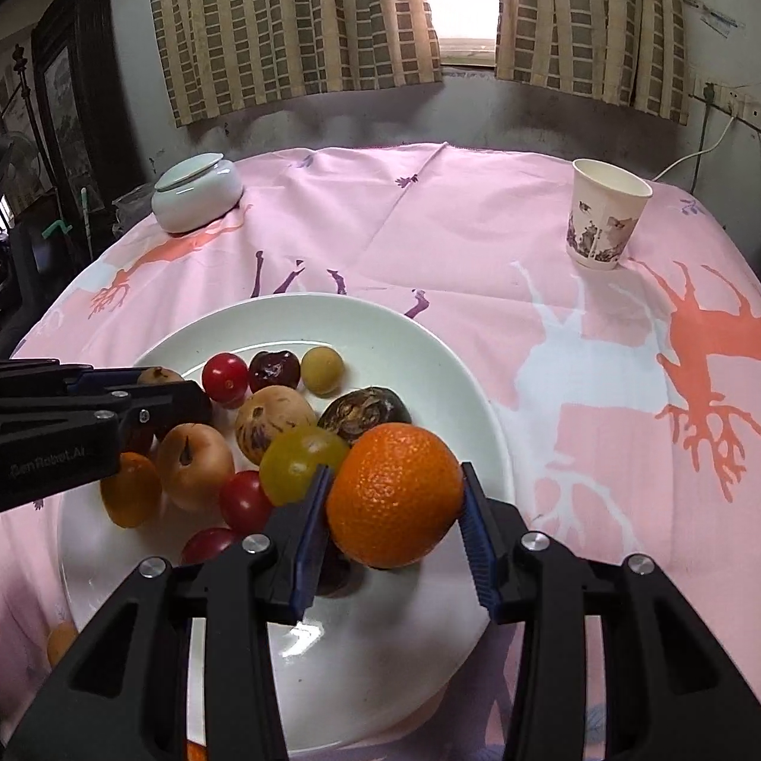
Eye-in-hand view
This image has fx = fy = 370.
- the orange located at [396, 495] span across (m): 0.036
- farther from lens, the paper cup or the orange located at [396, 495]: paper cup
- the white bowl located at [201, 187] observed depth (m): 0.380
